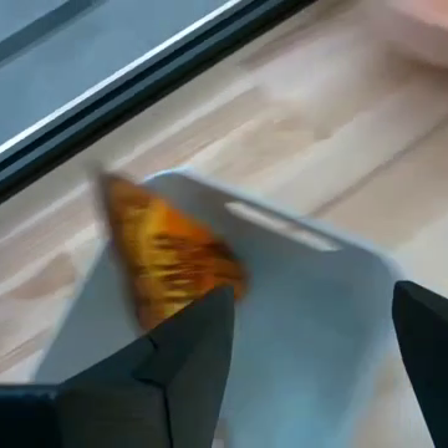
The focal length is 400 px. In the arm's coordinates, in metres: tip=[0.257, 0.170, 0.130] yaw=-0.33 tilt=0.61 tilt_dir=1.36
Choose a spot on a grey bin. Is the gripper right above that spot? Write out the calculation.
Grey bin: at (304, 325)
Spot straight below the gripper: (313, 317)
Gap right in the image ≈ -0.006 m
Gap up in the image ≈ -0.004 m
Image right, in the arm's axes = (cos(yaw), sin(yaw)) = (cos(-0.33), sin(-0.33)) = (0.946, -0.324)
Image up, in the arm's axes = (-sin(yaw), cos(yaw)) = (0.324, 0.946)
Move = gap right × image right + gap up × image up = -0.006 × (0.946, -0.324) + (-0.004) × (0.324, 0.946) = (-0.007, -0.002) m
New position = tip + move = (0.257, 0.170) + (-0.007, -0.002) = (0.250, 0.168) m
Distance to move = √((-0.007)² + (-0.002)²) = 0.007 m
Lined up (within 0.02 m)? 0.007 < 0.02, so yes
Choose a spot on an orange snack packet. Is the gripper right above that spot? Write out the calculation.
Orange snack packet: at (172, 253)
Spot straight below the gripper: (313, 317)
Gap right in the image ≈ -0.064 m
Gap up in the image ≈ 0.026 m
Image right, in the arm's axes = (cos(yaw), sin(yaw)) = (cos(-0.33), sin(-0.33)) = (0.946, -0.324)
Image up, in the arm's axes = (-sin(yaw), cos(yaw)) = (0.324, 0.946)
Move = gap right × image right + gap up × image up = -0.064 × (0.946, -0.324) + 0.026 × (0.324, 0.946) = (-0.052, 0.045) m
New position = tip + move = (0.257, 0.170) + (-0.052, 0.045) = (0.205, 0.215) m
Distance to move = √((-0.052)² + 0.045²) = 0.069 m
Lined up (within 0.02 m)? 0.069 ≥ 0.02, so no
